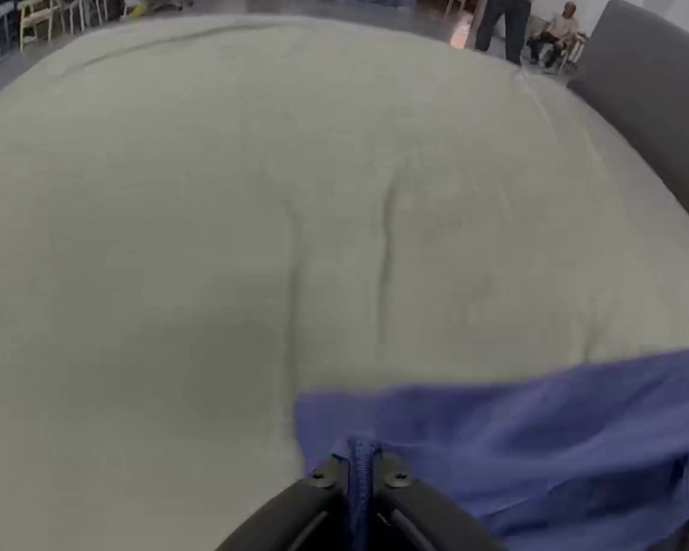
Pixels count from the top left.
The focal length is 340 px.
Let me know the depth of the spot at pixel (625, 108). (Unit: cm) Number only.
85.5

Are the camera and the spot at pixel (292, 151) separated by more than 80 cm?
no

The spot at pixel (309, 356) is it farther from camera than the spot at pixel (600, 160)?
no

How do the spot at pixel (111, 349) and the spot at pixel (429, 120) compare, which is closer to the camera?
spot at pixel (111, 349)

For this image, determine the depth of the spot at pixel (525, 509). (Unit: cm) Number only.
15.4

